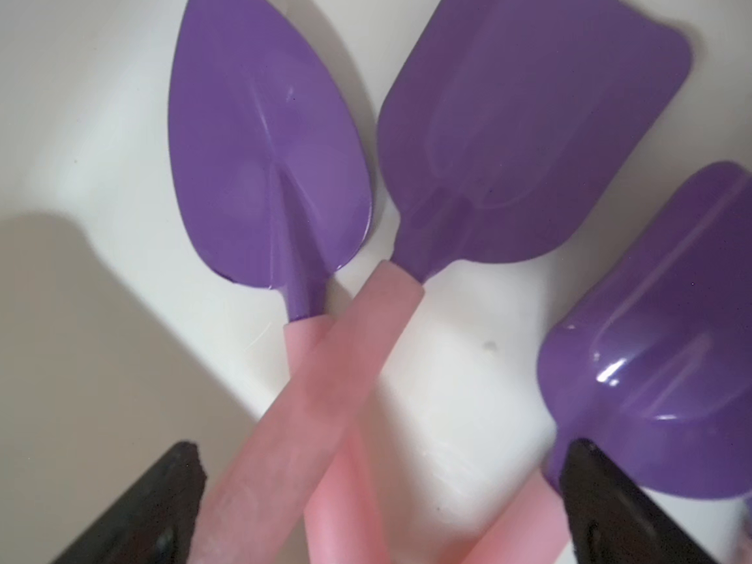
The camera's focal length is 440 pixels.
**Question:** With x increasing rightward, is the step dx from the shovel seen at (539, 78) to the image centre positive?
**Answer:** No.

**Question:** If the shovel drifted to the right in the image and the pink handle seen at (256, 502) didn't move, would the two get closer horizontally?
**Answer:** No.

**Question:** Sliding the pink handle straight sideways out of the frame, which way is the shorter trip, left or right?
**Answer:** Left.

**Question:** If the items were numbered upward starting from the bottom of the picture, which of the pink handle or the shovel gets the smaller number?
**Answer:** The pink handle.

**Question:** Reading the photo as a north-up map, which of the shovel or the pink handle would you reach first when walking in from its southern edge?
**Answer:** The pink handle.

